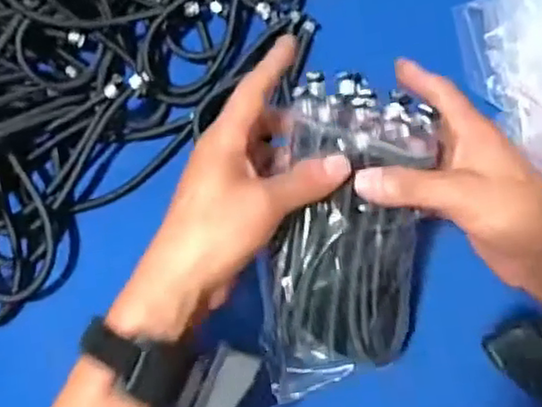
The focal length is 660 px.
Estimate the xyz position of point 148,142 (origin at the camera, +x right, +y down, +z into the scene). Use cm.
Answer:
(-10.8, -5.4, 58.1)

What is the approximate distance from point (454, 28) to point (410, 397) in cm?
34.7

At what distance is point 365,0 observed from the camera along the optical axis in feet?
2.200

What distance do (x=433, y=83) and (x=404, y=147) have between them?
6.7cm

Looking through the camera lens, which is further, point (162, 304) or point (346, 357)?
point (346, 357)

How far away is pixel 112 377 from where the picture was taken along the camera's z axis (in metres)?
0.346

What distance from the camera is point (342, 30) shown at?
659mm

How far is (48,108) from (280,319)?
0.286m

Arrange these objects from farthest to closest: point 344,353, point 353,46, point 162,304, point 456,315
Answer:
point 353,46 > point 456,315 > point 344,353 > point 162,304

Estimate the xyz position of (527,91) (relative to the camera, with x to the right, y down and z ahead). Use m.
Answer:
(0.206, -0.090, 0.529)

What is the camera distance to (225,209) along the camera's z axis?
1.186ft

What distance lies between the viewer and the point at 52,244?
20.53 inches

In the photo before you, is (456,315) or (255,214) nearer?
(255,214)

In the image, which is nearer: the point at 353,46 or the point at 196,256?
the point at 196,256

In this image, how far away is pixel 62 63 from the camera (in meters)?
0.591

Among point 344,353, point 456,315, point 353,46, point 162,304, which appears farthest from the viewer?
point 353,46

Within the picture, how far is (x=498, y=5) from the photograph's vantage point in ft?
1.943

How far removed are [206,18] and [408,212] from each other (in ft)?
1.027

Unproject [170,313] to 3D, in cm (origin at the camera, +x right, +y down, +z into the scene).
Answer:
(-5.3, 5.9, 35.2)

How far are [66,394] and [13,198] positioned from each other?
0.254 meters

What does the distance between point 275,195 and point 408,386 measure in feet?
0.746

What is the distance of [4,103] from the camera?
1.789 feet

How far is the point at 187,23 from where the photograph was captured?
0.629 meters
